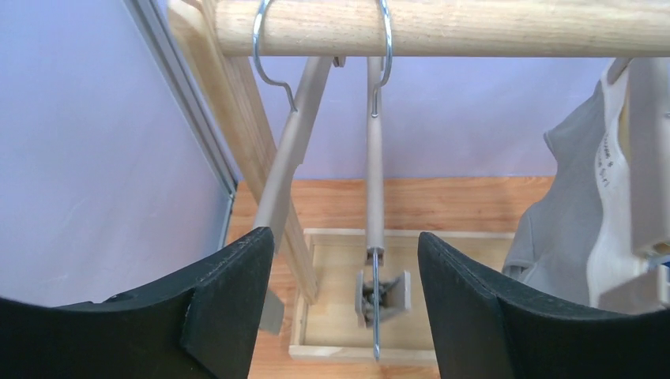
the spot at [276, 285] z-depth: 67.1 centimetres.
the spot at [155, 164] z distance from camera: 52.6 centimetres.
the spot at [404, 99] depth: 62.6 centimetres.
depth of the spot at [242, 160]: 24.4 centimetres.
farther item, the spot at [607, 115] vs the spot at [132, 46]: The spot at [132, 46].
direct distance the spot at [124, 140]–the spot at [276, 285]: 37.2 centimetres.
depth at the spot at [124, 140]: 45.2 centimetres.
